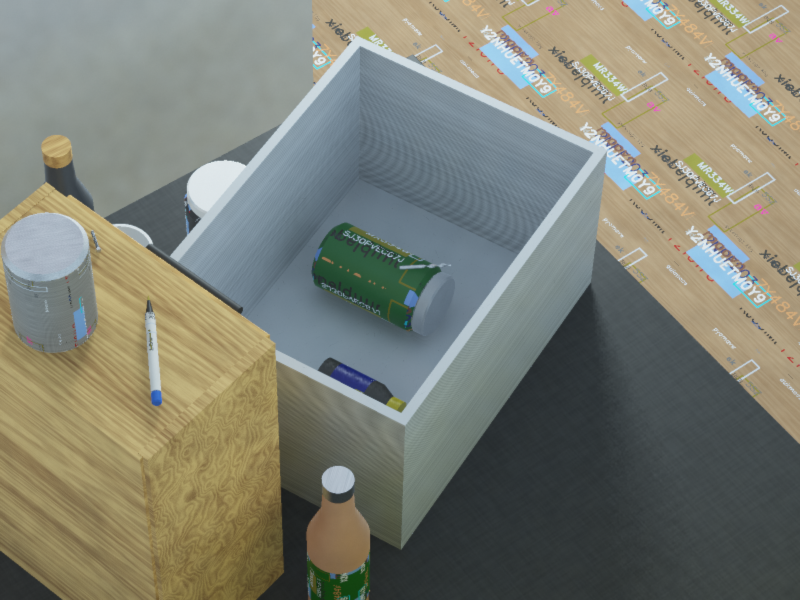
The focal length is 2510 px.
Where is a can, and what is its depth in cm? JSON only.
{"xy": [50, 282], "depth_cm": 210.2}
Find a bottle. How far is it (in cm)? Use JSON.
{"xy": [338, 542], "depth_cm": 233.7}
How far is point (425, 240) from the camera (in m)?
2.758
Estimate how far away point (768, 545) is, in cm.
253.0
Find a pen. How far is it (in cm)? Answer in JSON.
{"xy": [153, 355], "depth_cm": 217.4}
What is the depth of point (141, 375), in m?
2.172
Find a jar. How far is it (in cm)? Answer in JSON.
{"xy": [381, 280], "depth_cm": 263.6}
